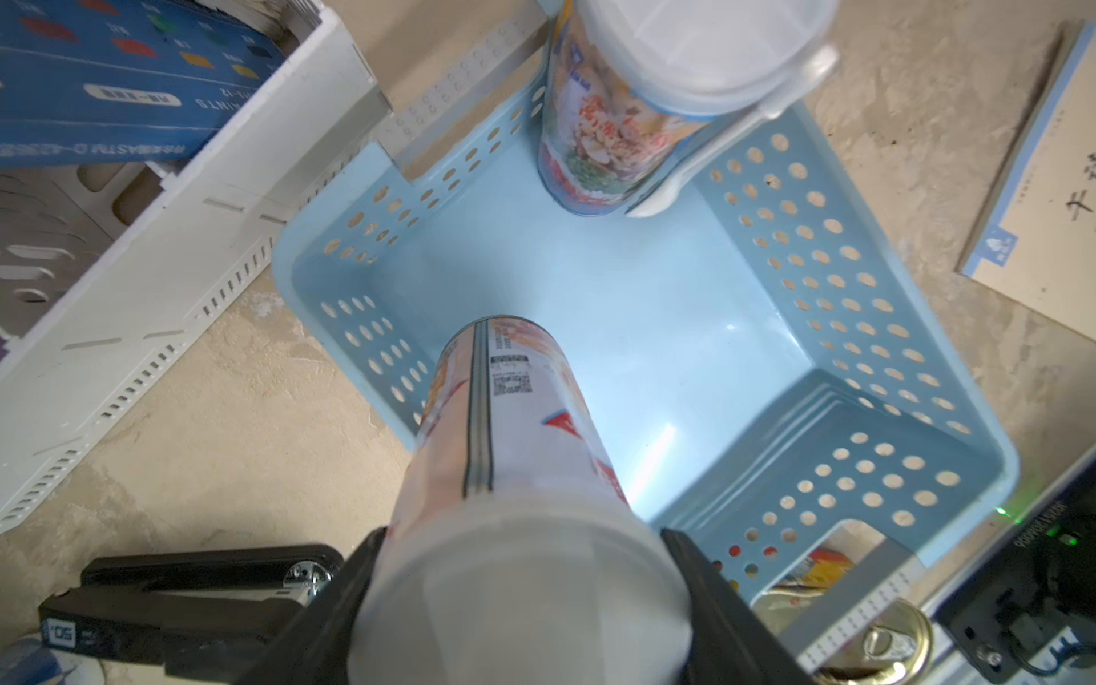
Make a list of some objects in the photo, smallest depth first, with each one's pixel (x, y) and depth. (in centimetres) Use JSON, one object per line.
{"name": "white plastic basket", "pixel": [214, 224], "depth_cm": 15.6}
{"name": "light blue plastic basket", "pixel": [758, 368], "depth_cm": 25.7}

